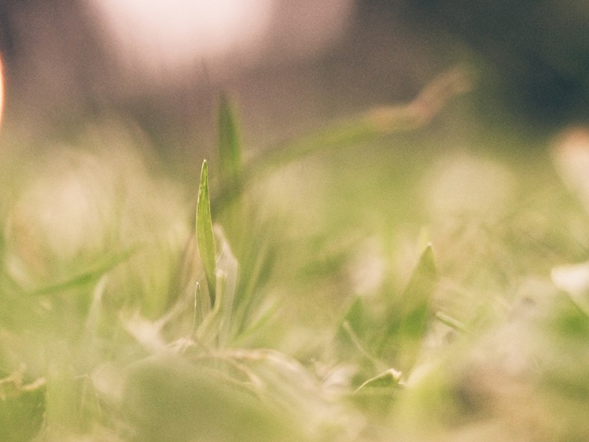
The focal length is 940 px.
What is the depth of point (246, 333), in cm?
18.2
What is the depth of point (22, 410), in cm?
15.0
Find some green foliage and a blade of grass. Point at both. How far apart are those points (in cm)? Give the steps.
Green foliage: pixel (206, 233), depth ≈ 16.1 cm
Blade of grass: pixel (357, 130), depth ≈ 18.6 cm
Gap across the image ≈ 3.6 cm
Depth gap = 18.6 - 16.1 = 2.5 cm
Distance = √(gap across the image² + depth gap²) = √(3.6² + 2.5²) = 4.4 cm
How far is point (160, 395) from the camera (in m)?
0.139
